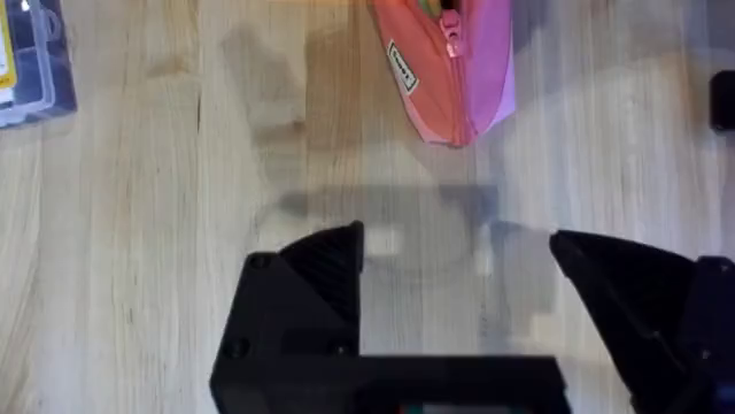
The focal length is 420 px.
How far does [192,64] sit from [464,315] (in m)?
0.304

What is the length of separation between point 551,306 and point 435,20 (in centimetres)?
22.6

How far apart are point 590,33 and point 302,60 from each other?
233 millimetres

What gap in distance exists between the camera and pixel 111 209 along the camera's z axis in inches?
13.76

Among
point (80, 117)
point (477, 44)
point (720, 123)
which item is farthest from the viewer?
point (80, 117)

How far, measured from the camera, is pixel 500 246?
32.8 centimetres

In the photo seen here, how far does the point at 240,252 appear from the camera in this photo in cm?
34.1

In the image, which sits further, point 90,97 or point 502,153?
point 90,97

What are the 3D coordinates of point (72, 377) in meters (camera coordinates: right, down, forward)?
(-0.239, 0.136, 0.343)

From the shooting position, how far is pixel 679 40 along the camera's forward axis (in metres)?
0.330

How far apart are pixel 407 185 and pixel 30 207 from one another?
31.8 centimetres

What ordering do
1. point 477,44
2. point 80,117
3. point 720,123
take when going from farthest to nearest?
point 80,117, point 720,123, point 477,44

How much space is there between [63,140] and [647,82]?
1.579 feet

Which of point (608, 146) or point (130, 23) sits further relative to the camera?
point (130, 23)

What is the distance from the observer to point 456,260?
1.081 ft

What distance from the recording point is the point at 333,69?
345 mm

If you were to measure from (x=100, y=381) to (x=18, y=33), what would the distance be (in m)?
0.283

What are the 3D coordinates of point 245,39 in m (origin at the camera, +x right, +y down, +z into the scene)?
(-0.100, -0.144, 0.351)

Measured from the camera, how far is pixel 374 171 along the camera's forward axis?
0.338m

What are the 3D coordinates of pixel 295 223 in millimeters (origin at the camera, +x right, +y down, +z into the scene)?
(-56, 10, 339)

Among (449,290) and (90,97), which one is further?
(90,97)

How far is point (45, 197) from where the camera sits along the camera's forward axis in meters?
0.354

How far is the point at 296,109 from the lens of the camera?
345 mm
